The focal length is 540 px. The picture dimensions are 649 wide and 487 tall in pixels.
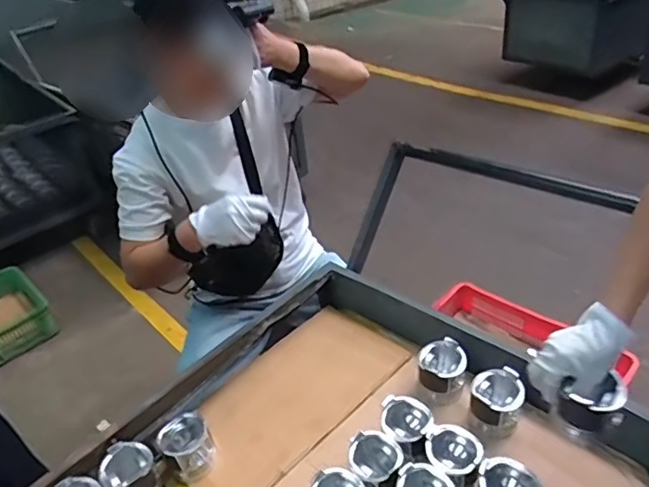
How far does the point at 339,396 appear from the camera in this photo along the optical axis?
1.030 metres

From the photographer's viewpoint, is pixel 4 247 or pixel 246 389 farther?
pixel 4 247

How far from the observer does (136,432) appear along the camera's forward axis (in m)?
0.931

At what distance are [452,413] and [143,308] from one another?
1.695 meters

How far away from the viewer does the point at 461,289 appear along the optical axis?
6.961ft

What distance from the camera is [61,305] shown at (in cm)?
216.7

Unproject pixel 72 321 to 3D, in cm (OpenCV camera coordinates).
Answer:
(-100.3, 31.2, 216.8)

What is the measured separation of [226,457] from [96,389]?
1412mm

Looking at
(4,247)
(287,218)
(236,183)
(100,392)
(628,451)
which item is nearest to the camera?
(628,451)

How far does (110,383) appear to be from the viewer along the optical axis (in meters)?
2.173

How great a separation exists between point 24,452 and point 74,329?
128.1cm

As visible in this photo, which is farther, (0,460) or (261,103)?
(261,103)

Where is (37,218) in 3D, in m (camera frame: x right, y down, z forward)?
(-1.377, -0.118, 2.607)

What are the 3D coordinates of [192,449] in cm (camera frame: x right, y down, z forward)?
(-21.7, 34.0, 89.5)

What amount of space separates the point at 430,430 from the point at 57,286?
1.824m

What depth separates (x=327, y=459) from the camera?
0.928 meters

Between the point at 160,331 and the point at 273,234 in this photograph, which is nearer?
the point at 273,234

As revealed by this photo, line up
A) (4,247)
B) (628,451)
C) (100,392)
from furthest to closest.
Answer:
(4,247), (100,392), (628,451)

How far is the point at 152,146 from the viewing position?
109.2 cm

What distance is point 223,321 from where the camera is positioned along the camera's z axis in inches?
51.10

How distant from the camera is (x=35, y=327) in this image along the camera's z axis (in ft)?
7.543

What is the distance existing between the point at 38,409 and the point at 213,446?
143.0cm

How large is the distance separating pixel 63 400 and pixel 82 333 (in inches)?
10.17
